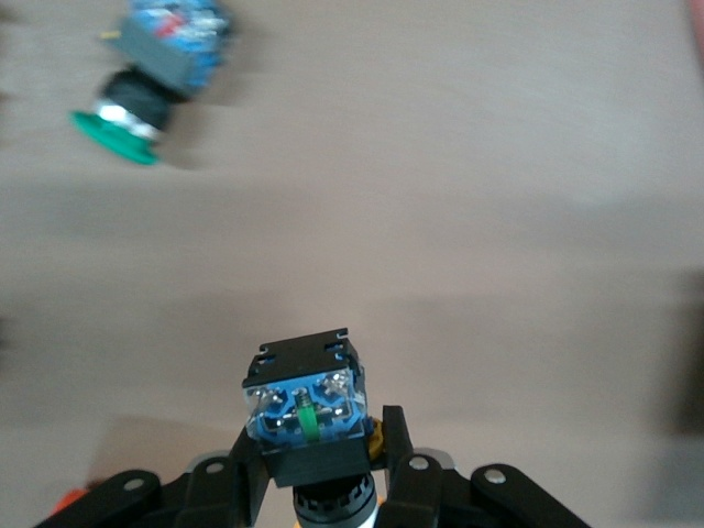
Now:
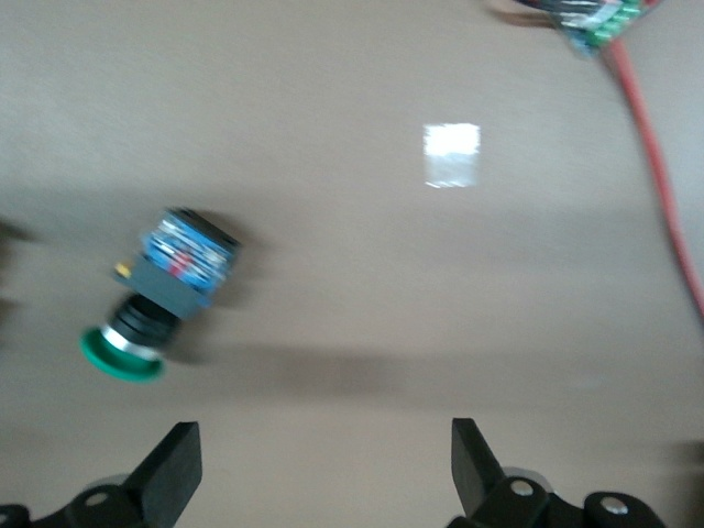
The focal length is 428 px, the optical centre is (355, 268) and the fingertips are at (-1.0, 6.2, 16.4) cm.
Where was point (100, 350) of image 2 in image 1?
[93, 123]
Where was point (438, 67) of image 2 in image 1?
out of view
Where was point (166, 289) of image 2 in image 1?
[157, 55]
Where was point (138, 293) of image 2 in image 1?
[127, 65]
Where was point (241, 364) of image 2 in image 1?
[239, 169]
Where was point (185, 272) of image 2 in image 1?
[175, 36]
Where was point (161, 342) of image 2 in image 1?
[155, 121]
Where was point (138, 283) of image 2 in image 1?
[129, 44]
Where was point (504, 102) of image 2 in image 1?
out of view
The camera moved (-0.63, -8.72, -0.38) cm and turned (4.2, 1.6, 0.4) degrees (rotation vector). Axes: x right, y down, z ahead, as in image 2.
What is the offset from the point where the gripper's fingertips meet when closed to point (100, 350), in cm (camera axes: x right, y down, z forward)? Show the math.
Same point in image 1: (93, 123)
Lens distortion: small
With the camera's turn undone = (93, 123) rotated by (-4.2, -1.6, -0.4) degrees = (81, 157)
Disparity in y = 157 - 350 = -193 px
Pixels from centre = 157 - 268 = -111 px
Depth = (focal length * move down - pixels from centre * move ahead) / disparity = (428 * (-8.72) - (-111) * (-0.38)) / (-193) = (-3732.16 - 42.18) / (-193) = -3774.34 / (-193) = 19.6 cm
Right of the camera = (x - centre x) * depth / focal length = (100 - 355) * 19.6 / 428 = -11.7 cm
Down from the camera = (y - centre y) * depth / focal length = (350 - 268) * 19.6 / 428 = 3.8 cm
Offset = (right, down, depth) - fingertips = (-11.7, 3.8, 19.6) - (-1.0, 6.2, 16.4) = (-10.7, -2.4, 3.2) cm
If I closed now, would that point be between the fingertips? no
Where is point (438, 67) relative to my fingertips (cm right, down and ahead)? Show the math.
Same point in image 1: out of view, so can't triangulate
Estimated depth: about 20.5 cm
Right of the camera = (x - centre x) * depth / focal length = (438 - 355) * 20.5 / 428 = 4.0 cm
Down from the camera = (y - centre y) * depth / focal length = (67 - 268) * 20.5 / 428 = -9.6 cm
Offset = (right, down, depth) - fingertips = (4.0, -9.6, 20.5) - (-1.0, 6.2, 16.4) = (5.0, -15.8, 4.1) cm
If I closed now, would that point be between the fingertips? no
